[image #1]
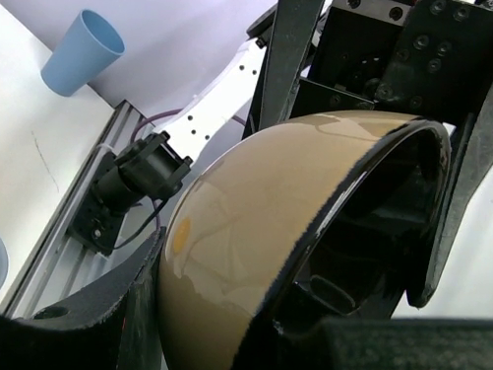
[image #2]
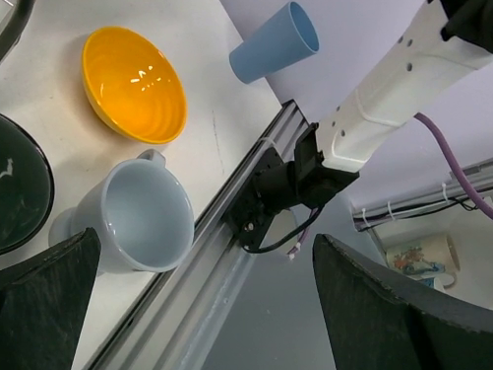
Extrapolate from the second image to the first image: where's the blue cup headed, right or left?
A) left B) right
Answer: A
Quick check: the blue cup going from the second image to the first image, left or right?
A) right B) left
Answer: B
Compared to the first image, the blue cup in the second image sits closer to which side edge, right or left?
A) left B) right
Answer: B
